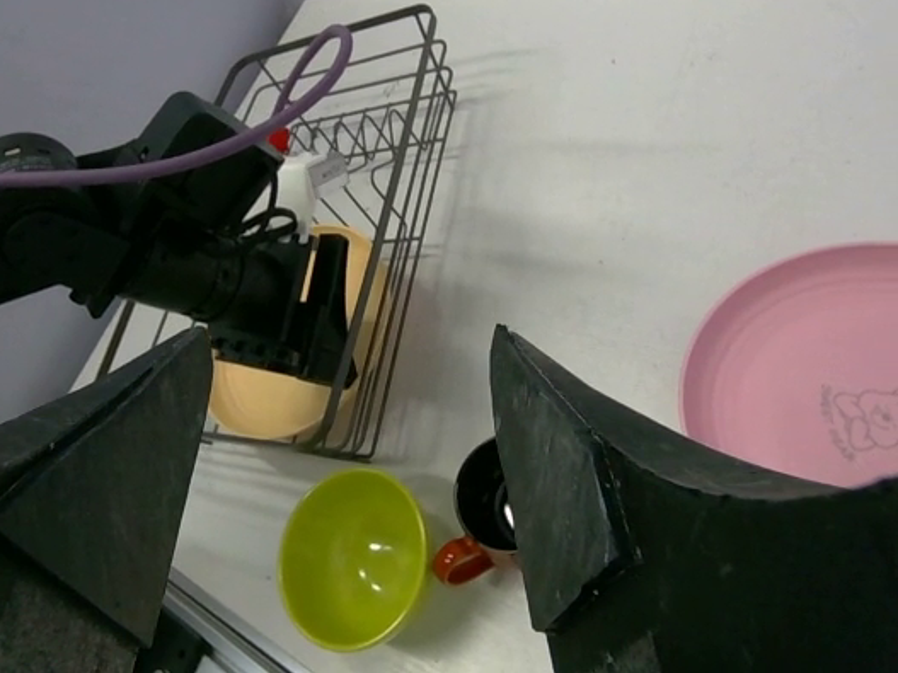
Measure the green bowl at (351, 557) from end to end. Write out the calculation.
True size ≈ 10.6 cm
Edges: (331, 475), (373, 642)
Apparent size = √((373 − 331)² + (642 − 475)²) = 172 px
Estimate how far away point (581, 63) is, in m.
0.623
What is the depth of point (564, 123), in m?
0.595
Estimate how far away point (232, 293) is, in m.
0.397
